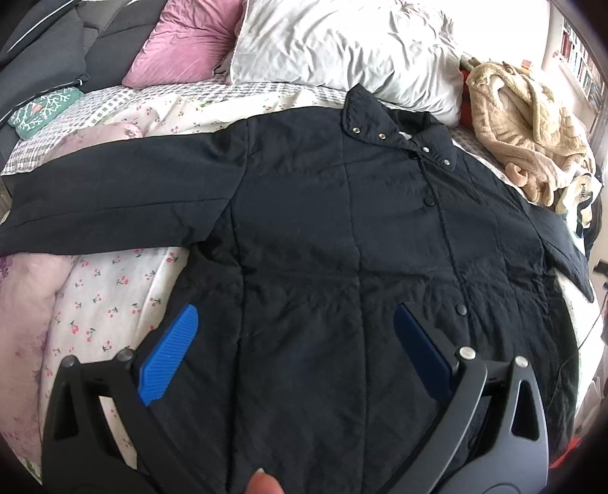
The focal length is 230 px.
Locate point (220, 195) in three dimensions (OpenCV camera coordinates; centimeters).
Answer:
(-8.2, -4.9, 24.3)

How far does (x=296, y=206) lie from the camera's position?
0.255m

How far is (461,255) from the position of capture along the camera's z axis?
0.256m

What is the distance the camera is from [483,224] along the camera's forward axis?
0.296 metres

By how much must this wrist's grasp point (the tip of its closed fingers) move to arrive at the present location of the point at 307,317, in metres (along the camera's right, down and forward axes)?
(0.011, 0.033, 0.069)

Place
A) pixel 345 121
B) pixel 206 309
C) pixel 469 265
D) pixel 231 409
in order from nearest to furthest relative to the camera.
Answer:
pixel 231 409, pixel 206 309, pixel 469 265, pixel 345 121

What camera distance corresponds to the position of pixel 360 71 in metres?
0.517

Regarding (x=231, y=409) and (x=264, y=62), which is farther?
(x=264, y=62)

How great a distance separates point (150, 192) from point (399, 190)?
318 millimetres

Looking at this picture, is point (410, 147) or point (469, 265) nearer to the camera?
point (469, 265)

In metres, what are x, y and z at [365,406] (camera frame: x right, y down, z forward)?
(0.058, 0.137, 0.151)

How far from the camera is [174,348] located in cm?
8.0

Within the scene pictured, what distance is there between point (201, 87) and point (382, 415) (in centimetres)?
76.2

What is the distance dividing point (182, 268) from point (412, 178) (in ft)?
1.116

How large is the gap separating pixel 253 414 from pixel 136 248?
0.646 feet

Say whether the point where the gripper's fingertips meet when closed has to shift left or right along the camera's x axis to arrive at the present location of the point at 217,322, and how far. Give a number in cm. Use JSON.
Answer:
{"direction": "left", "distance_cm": 6.6}

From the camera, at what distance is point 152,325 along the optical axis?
18.3 centimetres

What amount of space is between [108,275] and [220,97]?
0.442 meters

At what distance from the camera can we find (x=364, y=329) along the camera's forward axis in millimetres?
196

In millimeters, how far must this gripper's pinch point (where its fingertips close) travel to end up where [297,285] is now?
85

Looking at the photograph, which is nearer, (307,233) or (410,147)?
(307,233)

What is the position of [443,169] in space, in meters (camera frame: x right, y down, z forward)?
(0.271, -0.130, 0.350)

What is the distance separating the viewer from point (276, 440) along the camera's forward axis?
0.418 feet

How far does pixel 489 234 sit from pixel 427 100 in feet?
1.739

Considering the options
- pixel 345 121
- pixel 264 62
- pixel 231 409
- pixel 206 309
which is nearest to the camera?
pixel 231 409

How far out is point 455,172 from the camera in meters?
0.356

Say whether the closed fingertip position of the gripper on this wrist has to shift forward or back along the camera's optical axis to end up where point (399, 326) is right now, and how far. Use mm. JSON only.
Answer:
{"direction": "back", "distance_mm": 31}
